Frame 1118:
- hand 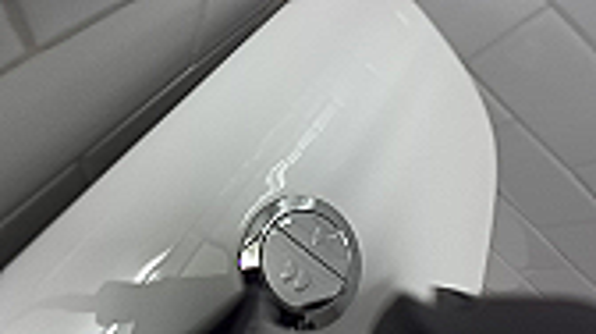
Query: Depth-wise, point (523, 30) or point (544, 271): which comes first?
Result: point (523, 30)
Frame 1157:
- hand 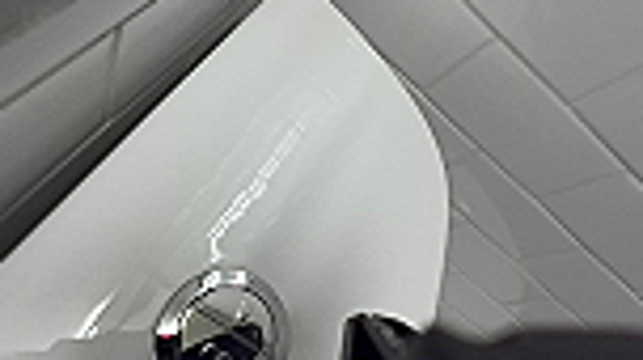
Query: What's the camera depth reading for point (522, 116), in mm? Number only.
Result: 332
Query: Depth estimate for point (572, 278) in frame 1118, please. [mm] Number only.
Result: 412
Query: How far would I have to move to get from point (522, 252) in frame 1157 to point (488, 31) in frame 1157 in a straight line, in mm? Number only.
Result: 255
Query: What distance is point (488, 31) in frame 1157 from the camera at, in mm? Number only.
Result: 302
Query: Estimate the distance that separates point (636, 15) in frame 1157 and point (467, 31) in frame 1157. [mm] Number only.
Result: 104
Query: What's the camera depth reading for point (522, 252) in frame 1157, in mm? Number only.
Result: 433
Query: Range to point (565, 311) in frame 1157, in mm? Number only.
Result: 467
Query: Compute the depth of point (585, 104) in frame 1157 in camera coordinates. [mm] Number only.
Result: 303
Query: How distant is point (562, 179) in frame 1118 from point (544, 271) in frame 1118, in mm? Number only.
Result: 174
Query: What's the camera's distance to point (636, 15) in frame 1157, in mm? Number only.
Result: 255
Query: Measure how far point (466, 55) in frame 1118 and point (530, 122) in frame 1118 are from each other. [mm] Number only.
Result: 93
